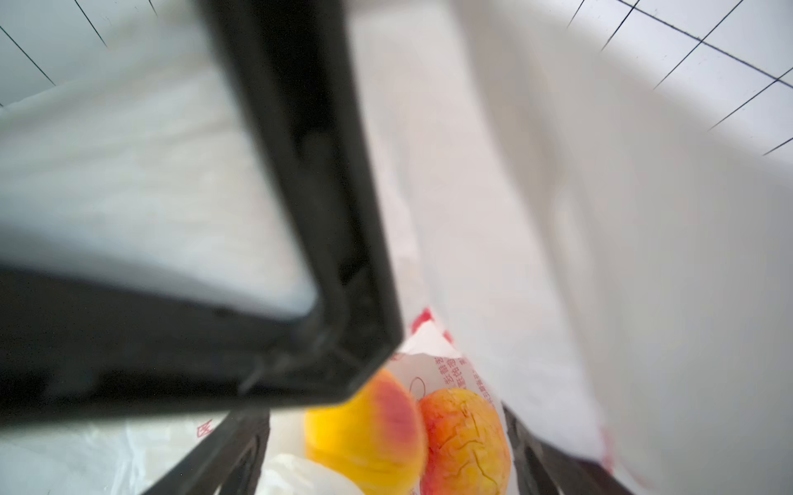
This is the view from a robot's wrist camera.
Please tell me the depth of the peach at pixel (x=469, y=465) as seen from the camera. I need it in inches. Digits only.
=> 4.9
The gripper should point straight at the peach at pixel (x=469, y=465). How far must it move in each in-plane direction? I need it in inches. Digits only. Positive means left and down.
=> [-1.5, 2.0]
